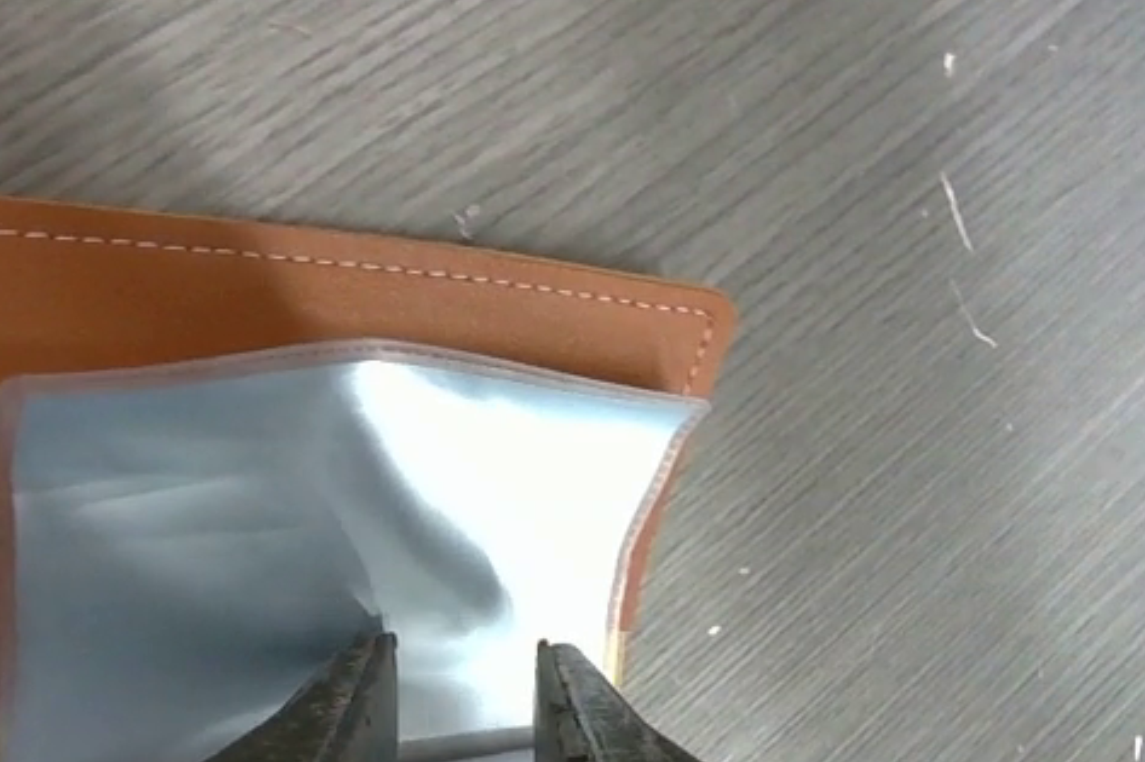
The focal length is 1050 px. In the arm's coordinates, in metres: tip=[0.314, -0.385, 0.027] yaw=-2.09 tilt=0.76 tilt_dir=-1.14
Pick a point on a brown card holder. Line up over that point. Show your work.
Brown card holder: at (52, 289)
Spot straight below the gripper: (443, 640)
Offset right in the picture ≈ -0.049 m
Offset up in the picture ≈ 0.051 m
Picture right, in the arm's axes = (cos(yaw), sin(yaw)) = (cos(-2.09), sin(-2.09)) = (-0.496, -0.868)
Picture up, in the arm's axes = (-sin(yaw), cos(yaw)) = (0.868, -0.496)
Move = offset right × picture right + offset up × picture up = -0.049 × (-0.496, -0.868) + 0.051 × (0.868, -0.496) = (0.069, 0.017) m
Target = tip + move = (0.314, -0.385) + (0.069, 0.017) = (0.383, -0.368) m
Distance to move = √(0.069² + 0.017²) = 0.071 m
Lined up to begin with (within 0.02 m)? 0.071 ≥ 0.02, so no
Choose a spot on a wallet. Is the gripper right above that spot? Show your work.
Wallet: at (286, 436)
Spot straight below the gripper: (443, 640)
Offset right in the picture ≈ -0.023 m
Offset up in the picture ≈ 0.033 m
Picture right, in the arm's axes = (cos(yaw), sin(yaw)) = (cos(-2.09), sin(-2.09)) = (-0.496, -0.868)
Picture up, in the arm's axes = (-sin(yaw), cos(yaw)) = (0.868, -0.496)
Move = offset right × picture right + offset up × picture up = -0.023 × (-0.496, -0.868) + 0.033 × (0.868, -0.496) = (0.040, 0.004) m
Target = tip + move = (0.314, -0.385) + (0.040, 0.004) = (0.354, -0.381) m
Distance to move = √(0.040² + 0.004²) = 0.040 m
Lined up (within 0.02 m)? 0.040 ≥ 0.02, so no
